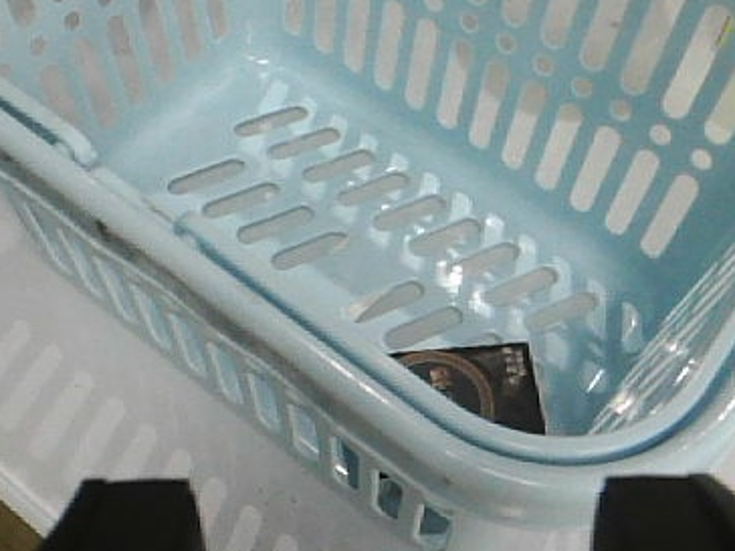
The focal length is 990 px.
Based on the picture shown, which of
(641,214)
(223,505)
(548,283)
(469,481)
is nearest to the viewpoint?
(469,481)

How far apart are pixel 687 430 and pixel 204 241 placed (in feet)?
0.412

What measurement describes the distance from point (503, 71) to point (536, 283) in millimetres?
98

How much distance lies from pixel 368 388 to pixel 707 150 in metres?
0.217

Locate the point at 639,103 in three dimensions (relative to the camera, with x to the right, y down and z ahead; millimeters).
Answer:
(108, -68, 395)

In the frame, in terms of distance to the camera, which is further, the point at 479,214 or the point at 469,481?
the point at 479,214

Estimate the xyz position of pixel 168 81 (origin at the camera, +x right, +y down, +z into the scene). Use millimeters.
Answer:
(-96, -94, 484)

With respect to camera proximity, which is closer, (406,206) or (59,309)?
(59,309)

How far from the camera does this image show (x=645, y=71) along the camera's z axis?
15.13 inches

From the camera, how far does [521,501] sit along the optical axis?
0.734 ft

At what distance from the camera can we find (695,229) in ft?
1.348

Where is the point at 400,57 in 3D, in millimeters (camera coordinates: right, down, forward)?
(16, -102, 467)

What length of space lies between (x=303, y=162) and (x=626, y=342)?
6.96 inches

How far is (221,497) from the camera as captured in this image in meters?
0.406

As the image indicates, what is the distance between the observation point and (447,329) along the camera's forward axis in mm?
444

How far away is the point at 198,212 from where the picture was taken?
0.471 m

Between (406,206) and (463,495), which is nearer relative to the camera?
(463,495)

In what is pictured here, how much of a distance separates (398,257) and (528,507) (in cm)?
24.8

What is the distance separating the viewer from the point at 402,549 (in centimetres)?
39.8

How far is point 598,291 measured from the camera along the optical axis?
461 mm

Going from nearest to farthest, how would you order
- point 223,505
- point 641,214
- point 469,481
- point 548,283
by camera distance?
1. point 469,481
2. point 223,505
3. point 641,214
4. point 548,283

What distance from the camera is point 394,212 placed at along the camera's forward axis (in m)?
0.477

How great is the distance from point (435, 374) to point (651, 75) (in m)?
0.144
